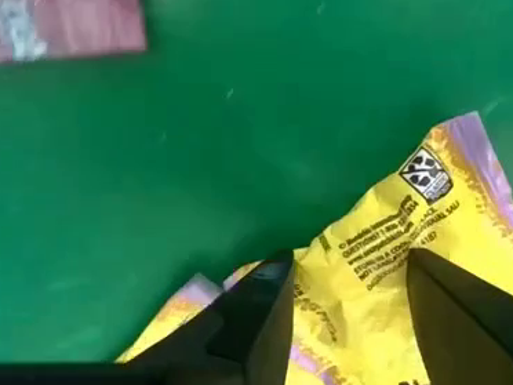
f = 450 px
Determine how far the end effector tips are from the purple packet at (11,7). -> About 97 millimetres.
